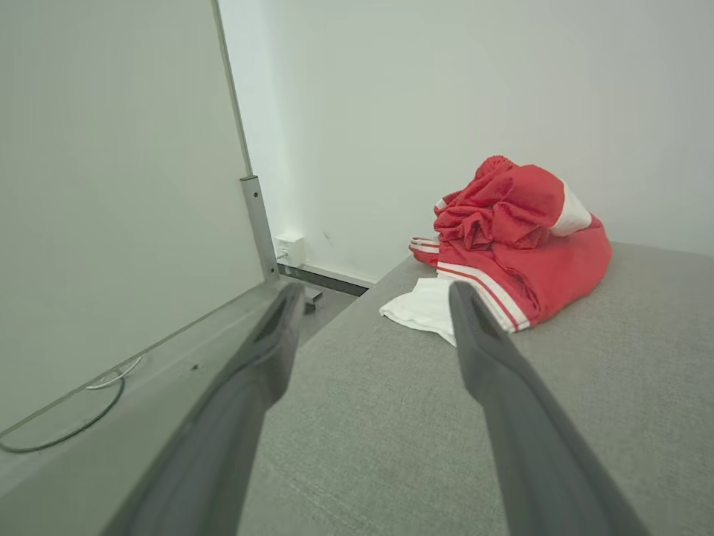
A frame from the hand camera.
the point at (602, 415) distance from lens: 23 centimeters
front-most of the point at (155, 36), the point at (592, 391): the point at (592, 391)
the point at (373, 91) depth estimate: 81 centimeters
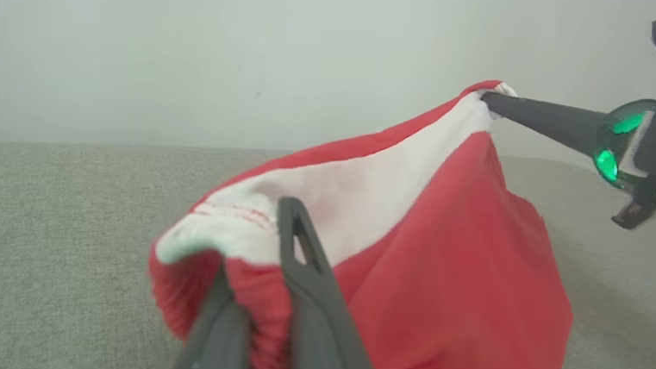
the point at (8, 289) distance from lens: 16 centimeters
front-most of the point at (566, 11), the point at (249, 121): the point at (249, 121)
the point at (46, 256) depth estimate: 18 centimeters
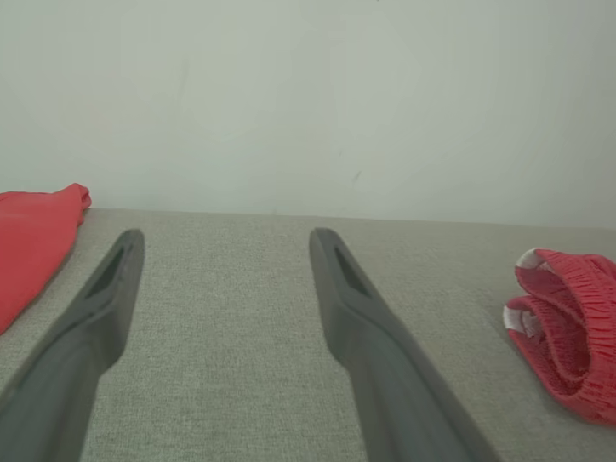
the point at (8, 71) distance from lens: 47 centimeters
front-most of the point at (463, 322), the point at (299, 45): the point at (463, 322)
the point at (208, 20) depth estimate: 52 centimeters
